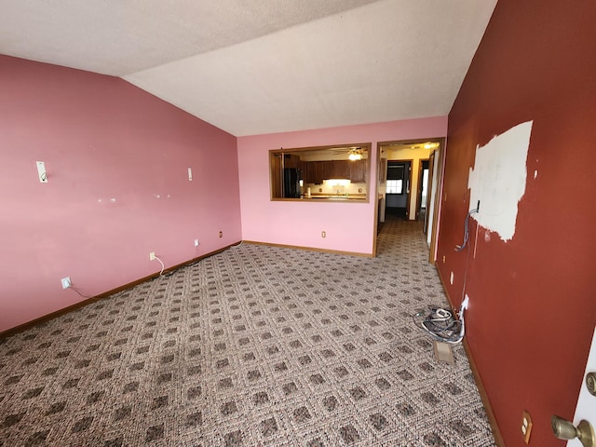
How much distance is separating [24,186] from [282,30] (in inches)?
112

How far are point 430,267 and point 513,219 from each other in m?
2.86

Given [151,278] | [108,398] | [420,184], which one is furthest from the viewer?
[420,184]

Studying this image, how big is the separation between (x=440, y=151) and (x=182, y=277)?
14.7 feet

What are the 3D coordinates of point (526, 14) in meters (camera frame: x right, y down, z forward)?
(1.13, -1.04, 1.17)

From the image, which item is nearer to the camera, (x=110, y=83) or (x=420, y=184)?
(x=110, y=83)

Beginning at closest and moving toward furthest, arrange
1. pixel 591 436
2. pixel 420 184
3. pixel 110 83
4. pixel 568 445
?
pixel 591 436, pixel 568 445, pixel 110 83, pixel 420 184

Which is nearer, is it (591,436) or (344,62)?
(591,436)

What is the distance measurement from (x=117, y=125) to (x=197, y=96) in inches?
42.5

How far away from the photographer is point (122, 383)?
1708 millimetres

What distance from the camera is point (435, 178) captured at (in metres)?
4.27

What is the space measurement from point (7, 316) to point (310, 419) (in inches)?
117

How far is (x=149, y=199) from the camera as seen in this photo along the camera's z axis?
3.42 metres

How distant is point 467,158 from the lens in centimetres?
228

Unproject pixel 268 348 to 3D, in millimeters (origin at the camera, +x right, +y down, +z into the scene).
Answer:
(-253, 1081, 2039)

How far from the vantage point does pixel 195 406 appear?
1.53 m

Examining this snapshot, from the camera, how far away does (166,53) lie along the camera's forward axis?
2.34 metres

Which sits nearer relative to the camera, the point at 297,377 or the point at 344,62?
the point at 297,377

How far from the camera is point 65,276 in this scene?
2.62 m

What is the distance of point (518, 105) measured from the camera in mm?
1217

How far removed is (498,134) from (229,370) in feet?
8.09

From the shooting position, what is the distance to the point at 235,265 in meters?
4.07

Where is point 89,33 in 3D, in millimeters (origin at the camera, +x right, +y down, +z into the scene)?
(-1747, -1590, 1982)
